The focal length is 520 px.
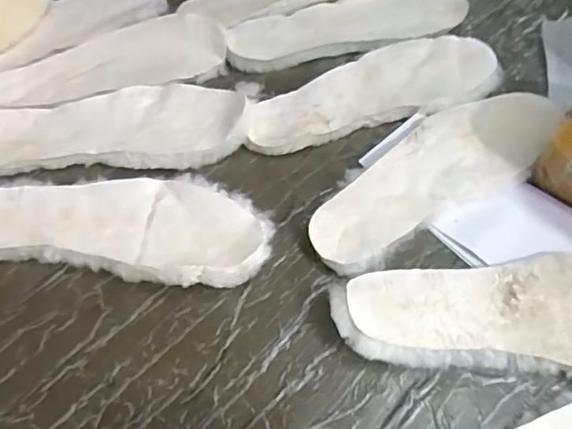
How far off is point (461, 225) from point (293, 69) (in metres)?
0.250

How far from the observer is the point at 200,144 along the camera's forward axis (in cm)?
49.5

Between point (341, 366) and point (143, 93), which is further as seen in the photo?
point (143, 93)

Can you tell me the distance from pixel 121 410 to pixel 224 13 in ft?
1.394

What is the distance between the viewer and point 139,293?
43.6 cm

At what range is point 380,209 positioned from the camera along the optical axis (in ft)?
1.485

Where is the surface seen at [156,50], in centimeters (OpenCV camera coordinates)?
(-13.8, -17.5, 55.7)

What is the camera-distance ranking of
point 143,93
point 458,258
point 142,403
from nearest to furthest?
1. point 142,403
2. point 458,258
3. point 143,93

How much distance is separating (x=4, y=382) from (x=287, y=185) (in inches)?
11.13

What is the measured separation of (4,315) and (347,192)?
30.3 cm

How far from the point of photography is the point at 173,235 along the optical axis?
1.463ft

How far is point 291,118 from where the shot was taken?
1.695ft

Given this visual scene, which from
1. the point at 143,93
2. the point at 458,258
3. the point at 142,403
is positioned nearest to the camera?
the point at 142,403

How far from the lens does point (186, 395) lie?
39.1 cm

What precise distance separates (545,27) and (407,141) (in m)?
0.246

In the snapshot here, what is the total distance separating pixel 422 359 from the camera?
392mm

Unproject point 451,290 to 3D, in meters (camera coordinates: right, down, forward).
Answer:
(0.131, 0.060, 0.414)

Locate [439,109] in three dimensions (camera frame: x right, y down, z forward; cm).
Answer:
(14.9, -10.2, 50.7)

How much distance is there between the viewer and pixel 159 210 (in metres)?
0.458

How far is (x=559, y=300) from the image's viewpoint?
398 millimetres

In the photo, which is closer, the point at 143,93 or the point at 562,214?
the point at 562,214

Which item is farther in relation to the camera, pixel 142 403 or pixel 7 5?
pixel 7 5

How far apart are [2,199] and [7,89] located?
14.5cm
